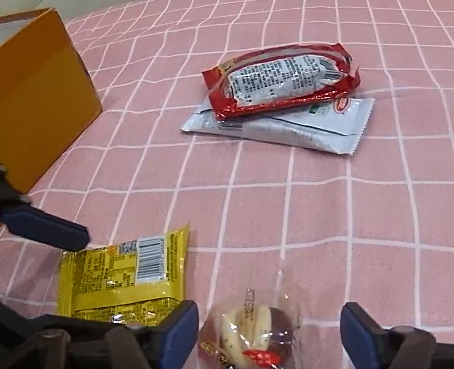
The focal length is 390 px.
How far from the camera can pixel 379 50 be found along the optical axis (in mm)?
326

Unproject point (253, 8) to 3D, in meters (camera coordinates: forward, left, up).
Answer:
(0.435, -0.027, 0.213)

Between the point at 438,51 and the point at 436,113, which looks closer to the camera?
the point at 436,113

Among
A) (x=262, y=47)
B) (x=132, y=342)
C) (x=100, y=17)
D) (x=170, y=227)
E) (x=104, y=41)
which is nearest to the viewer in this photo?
(x=132, y=342)

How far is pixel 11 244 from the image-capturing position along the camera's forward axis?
265 millimetres

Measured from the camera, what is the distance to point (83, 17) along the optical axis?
0.58 m

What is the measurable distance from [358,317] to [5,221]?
0.17 m

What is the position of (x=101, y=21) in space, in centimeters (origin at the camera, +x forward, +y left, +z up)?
(53.4, 19.3, 24.8)

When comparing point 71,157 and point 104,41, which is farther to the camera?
point 104,41

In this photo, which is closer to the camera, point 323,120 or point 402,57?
point 323,120

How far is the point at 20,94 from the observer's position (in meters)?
0.27

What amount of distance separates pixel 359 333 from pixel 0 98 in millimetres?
287

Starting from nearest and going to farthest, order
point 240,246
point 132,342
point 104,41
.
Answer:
point 132,342 → point 240,246 → point 104,41

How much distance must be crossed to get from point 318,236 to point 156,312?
9.7 cm

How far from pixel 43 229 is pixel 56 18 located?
18.5 centimetres

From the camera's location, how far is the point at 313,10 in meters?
0.40

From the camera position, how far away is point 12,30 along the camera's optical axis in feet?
1.10

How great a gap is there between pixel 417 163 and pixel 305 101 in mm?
89

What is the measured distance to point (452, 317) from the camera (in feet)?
0.53

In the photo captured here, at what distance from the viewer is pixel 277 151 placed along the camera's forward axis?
26.5 cm

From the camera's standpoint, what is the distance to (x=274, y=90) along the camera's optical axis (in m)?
0.27

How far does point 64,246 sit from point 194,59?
0.24 meters

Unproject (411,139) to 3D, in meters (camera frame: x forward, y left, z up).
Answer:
(0.243, -0.124, 0.033)
